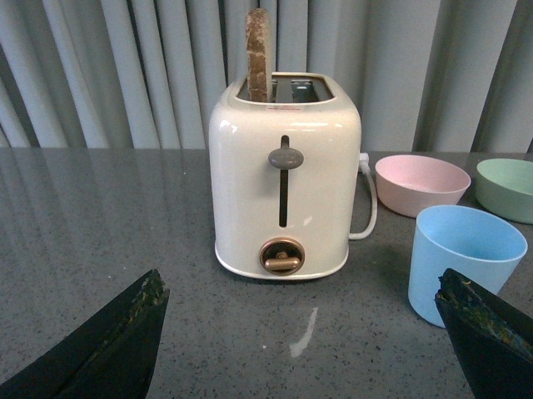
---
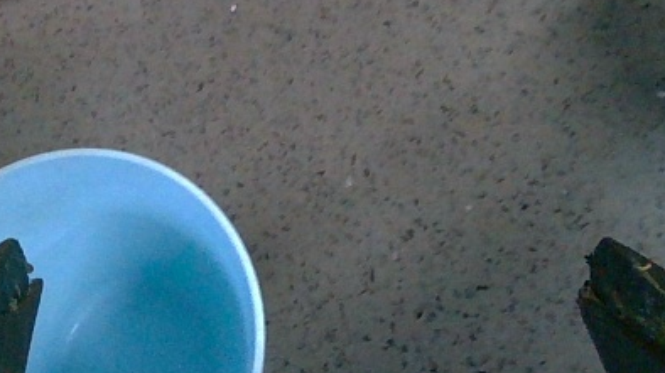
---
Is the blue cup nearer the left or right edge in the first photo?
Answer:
right
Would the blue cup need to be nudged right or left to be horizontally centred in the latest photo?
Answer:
right
